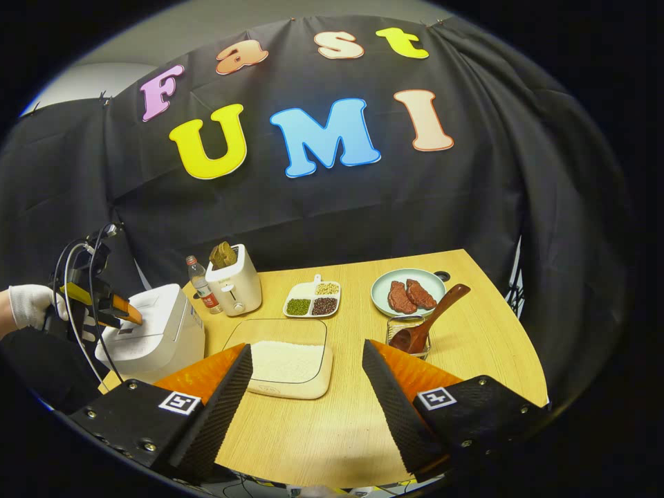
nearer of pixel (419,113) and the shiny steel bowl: not in the image
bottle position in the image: (201,284)
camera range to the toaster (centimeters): 54
